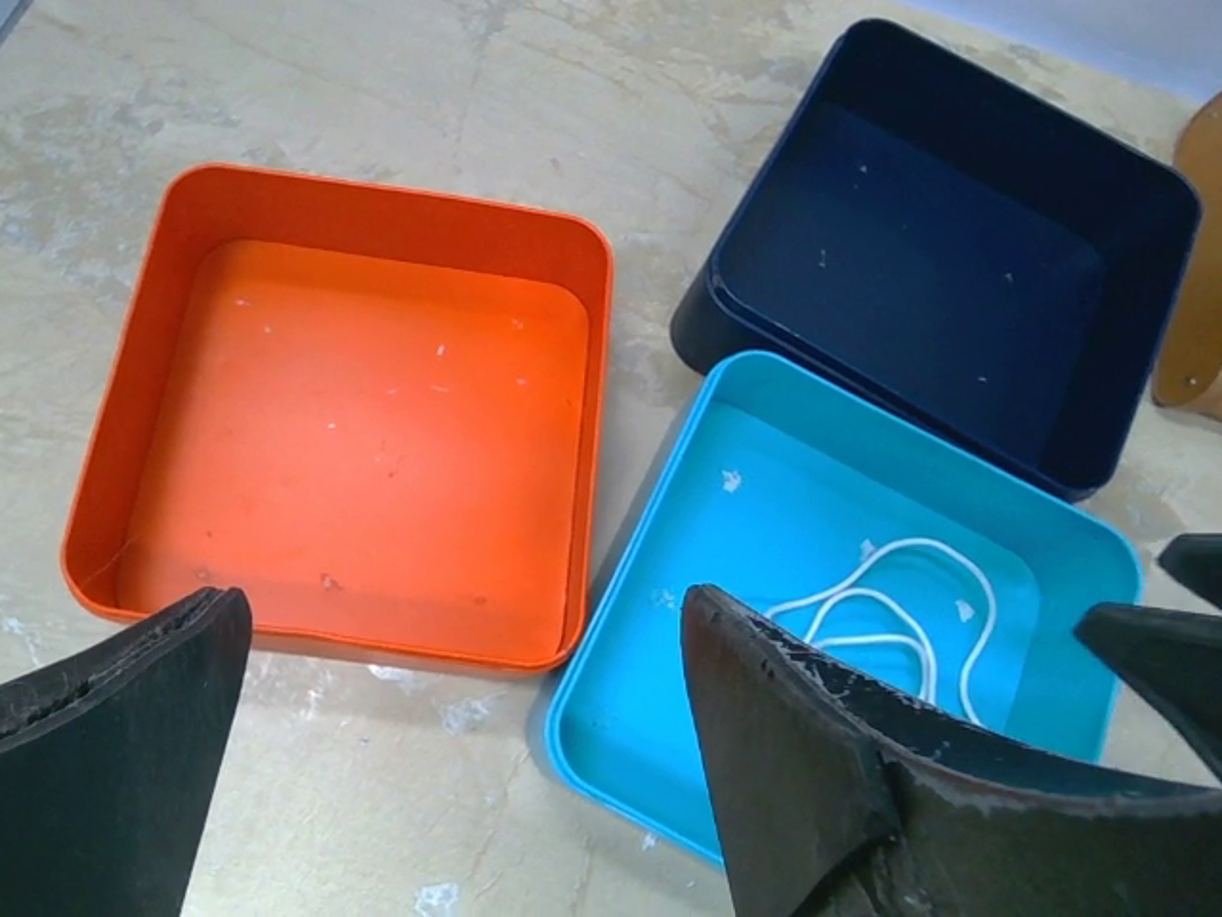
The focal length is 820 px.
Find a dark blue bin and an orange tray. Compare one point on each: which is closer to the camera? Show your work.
Dark blue bin: at (949, 253), depth: about 41.8 cm
Orange tray: at (342, 447), depth: about 35.7 cm
Compare the depths: 35.7 < 41.8
Answer: orange tray
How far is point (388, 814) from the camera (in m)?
0.317
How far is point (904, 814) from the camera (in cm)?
6.9
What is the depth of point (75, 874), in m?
0.088
